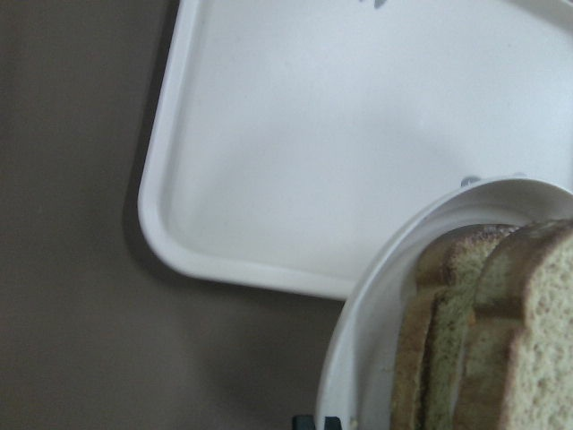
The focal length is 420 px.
**If you measured straight from the spot at (126,245) to the spot at (431,299) with a ruler, what would you get? Tell me briefly.**
About 137 mm apart.

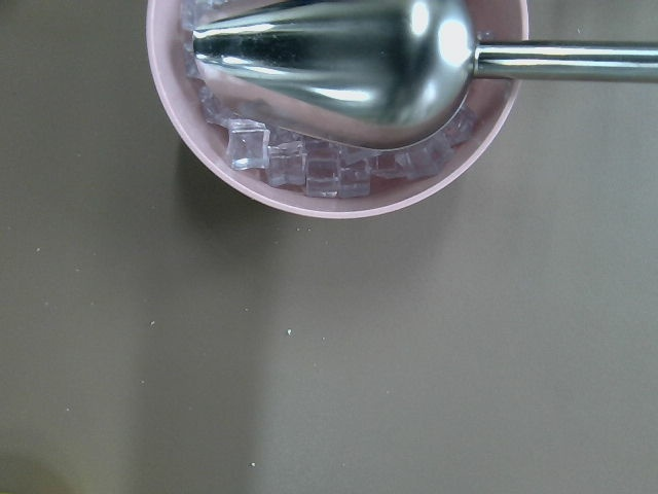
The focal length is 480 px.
**If you measured straight from the spot at (315,231) to the spot at (105,448) with a ruler, what would you get? Tell me briefly.**
About 218 mm apart.

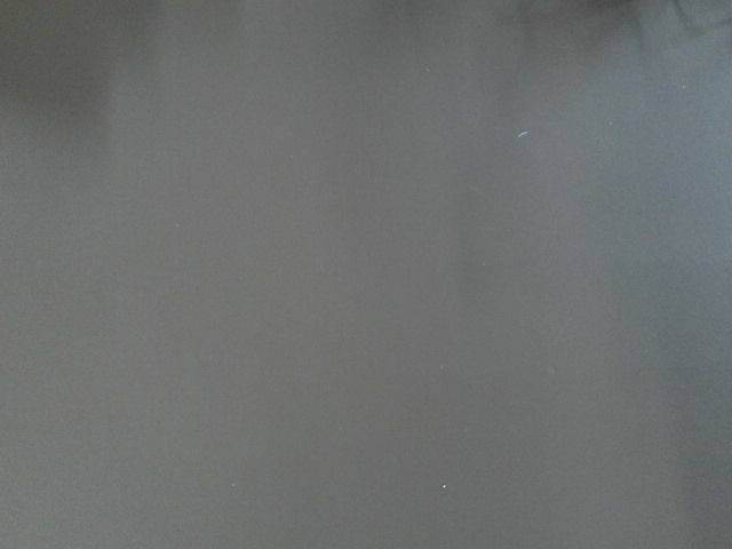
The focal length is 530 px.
**If you measured straight from the spot at (582,459) to the spot at (227,394) with a ruler, what would you get? Tell me briefly.**
About 238 mm apart.

